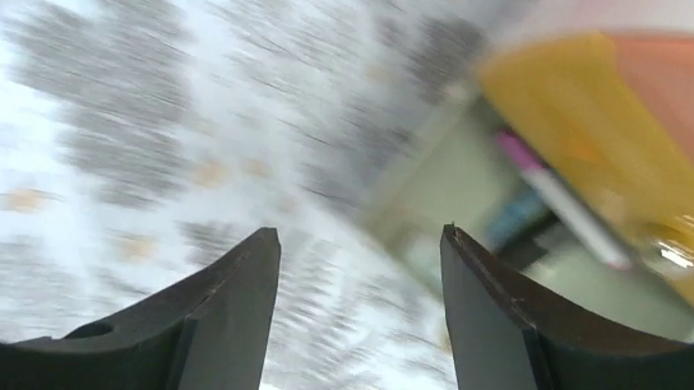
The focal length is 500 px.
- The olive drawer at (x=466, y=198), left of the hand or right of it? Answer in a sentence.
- Compared with the jaws, the olive drawer at (x=466, y=198) is off to the right.
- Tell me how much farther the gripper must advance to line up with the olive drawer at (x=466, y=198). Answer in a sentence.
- In the gripper's forward direction, the gap from the tips to the olive drawer at (x=466, y=198) measures 12.4 centimetres.
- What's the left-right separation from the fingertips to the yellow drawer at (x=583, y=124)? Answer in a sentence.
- Measured left/right from the fingertips, the yellow drawer at (x=583, y=124) sits 9.1 centimetres right.
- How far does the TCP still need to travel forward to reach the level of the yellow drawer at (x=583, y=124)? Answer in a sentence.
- Measured along the approach axis, the fingertips are short of the yellow drawer at (x=583, y=124) by 6.6 centimetres.
